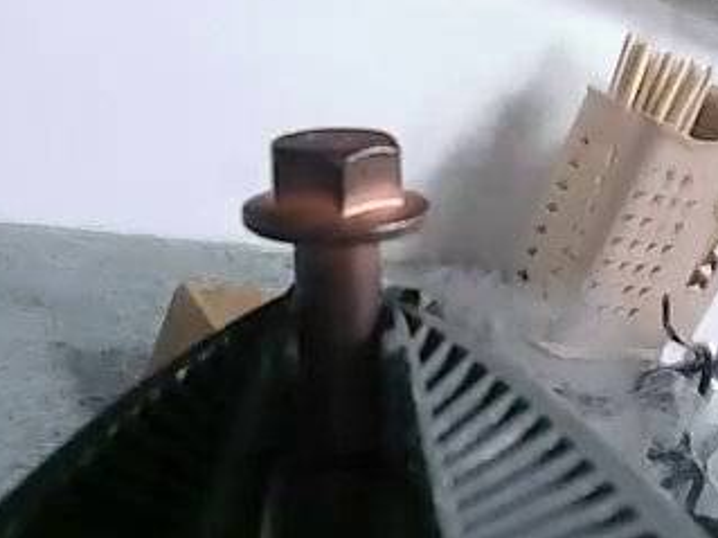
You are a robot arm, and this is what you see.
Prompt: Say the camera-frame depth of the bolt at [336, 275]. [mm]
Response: 122 millimetres

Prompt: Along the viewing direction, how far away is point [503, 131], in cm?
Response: 68.2 centimetres

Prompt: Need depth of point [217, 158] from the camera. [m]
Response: 0.560 metres

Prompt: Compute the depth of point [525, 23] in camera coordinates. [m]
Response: 0.645 metres

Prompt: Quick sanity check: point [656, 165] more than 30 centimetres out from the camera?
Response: yes

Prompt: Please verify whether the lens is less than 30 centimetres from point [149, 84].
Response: no

